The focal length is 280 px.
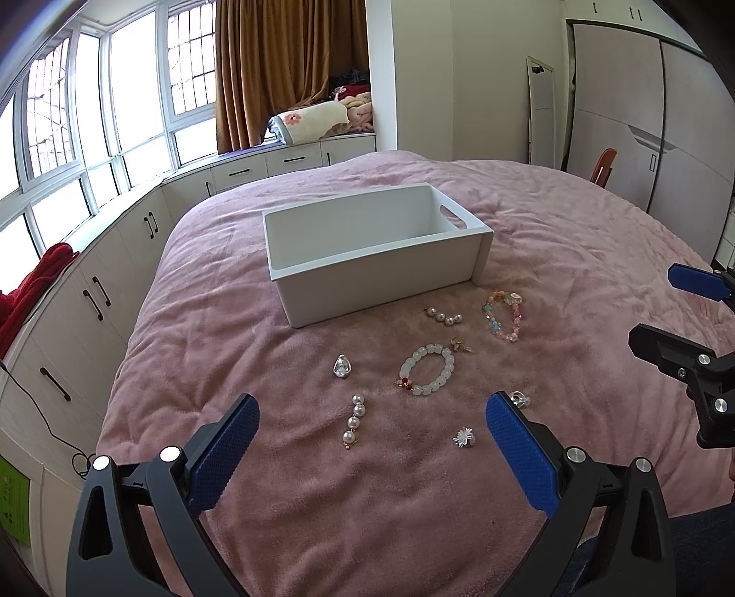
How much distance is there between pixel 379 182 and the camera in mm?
702

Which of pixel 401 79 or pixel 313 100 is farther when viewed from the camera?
pixel 313 100

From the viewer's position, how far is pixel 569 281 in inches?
14.30

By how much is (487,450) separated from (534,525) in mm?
94

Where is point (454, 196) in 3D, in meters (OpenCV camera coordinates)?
(0.187, -0.270, 0.572)

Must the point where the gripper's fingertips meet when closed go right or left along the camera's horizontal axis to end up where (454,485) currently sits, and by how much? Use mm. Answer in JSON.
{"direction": "right", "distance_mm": 75}

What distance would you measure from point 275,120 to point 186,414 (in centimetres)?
185.2

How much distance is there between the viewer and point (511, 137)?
1632mm

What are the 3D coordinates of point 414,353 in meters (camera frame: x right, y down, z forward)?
(0.050, 0.041, 0.318)

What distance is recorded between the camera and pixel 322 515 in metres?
0.195

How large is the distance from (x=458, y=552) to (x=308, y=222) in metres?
0.464

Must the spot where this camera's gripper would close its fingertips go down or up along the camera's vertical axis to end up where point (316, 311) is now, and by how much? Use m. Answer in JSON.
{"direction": "up", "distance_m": 0.042}

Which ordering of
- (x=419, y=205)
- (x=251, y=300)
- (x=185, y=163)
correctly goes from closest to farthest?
(x=251, y=300)
(x=419, y=205)
(x=185, y=163)

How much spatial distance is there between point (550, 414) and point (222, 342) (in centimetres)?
40.6

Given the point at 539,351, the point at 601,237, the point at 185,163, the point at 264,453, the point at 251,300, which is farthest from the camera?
the point at 185,163

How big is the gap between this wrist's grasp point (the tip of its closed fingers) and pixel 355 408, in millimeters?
146

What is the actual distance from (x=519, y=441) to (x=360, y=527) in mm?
181

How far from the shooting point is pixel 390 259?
0.331 metres

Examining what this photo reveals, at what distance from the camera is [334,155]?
1605 mm

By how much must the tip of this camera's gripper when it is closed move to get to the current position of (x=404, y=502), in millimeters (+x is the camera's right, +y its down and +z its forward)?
(30, 124, 73)

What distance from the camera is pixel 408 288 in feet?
1.264

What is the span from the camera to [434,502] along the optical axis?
0.201 metres

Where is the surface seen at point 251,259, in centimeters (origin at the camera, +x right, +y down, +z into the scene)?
(-21.6, -10.6, 47.6)

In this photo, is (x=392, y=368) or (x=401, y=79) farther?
(x=401, y=79)

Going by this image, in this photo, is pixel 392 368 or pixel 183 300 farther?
pixel 183 300

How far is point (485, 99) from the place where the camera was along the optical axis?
4.559 ft

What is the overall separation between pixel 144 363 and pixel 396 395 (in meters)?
0.346
